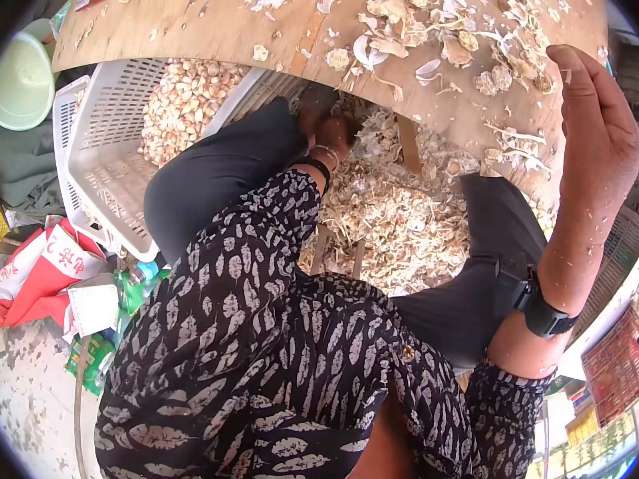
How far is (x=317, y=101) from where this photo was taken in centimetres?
50.9

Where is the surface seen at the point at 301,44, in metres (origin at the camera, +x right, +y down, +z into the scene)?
(-0.016, -0.163, 0.157)

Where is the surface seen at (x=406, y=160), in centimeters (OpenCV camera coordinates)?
(13.5, -12.5, 35.3)

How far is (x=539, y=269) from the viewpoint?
0.15 meters

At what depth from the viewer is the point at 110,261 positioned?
751 millimetres

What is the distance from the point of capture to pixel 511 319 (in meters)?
0.18

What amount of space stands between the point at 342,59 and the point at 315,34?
0.04 meters

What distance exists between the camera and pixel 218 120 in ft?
0.95

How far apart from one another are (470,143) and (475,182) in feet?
0.83

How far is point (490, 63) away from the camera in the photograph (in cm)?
13.1

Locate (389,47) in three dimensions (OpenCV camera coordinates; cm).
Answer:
(5.3, -15.1, 14.2)

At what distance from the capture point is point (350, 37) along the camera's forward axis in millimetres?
147

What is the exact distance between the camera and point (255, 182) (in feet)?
0.98

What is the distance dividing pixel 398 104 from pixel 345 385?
0.21m

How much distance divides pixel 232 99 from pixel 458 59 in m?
0.28

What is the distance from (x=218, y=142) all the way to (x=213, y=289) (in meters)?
0.24

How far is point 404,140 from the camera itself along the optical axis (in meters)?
0.34
